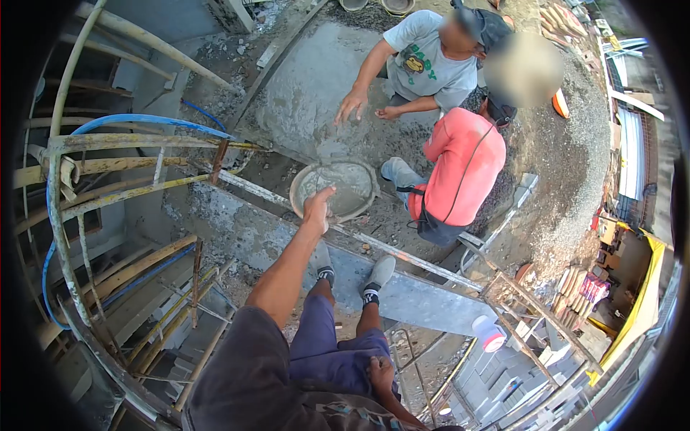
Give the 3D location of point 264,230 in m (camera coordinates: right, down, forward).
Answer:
(-0.419, 0.105, 1.022)

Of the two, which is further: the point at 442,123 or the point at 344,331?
the point at 344,331

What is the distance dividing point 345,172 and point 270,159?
53.42 inches

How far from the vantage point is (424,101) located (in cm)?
92.8

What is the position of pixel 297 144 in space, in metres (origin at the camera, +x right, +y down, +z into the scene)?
(-0.412, -0.508, 1.636)

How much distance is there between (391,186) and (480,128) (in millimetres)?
993

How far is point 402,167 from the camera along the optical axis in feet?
4.014

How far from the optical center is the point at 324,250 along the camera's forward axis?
1.010 m

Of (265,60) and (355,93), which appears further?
(265,60)

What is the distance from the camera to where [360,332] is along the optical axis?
81.2 centimetres

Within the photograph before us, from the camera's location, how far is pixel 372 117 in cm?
160.7

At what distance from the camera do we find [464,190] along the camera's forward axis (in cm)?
82.1

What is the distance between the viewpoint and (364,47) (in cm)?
151.1

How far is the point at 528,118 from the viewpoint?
5.807 ft

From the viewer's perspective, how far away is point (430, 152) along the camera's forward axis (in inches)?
40.46

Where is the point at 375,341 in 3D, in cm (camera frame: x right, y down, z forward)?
(9.1, 48.0, 70.0)

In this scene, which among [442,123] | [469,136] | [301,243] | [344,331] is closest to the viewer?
[301,243]

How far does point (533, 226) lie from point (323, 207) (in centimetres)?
299.1

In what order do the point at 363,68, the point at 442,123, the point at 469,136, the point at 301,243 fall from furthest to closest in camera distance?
the point at 442,123, the point at 469,136, the point at 363,68, the point at 301,243

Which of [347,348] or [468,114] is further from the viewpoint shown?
[468,114]

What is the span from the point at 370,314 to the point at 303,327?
16.43 inches

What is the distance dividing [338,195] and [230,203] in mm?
576

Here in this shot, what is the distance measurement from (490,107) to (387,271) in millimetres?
952
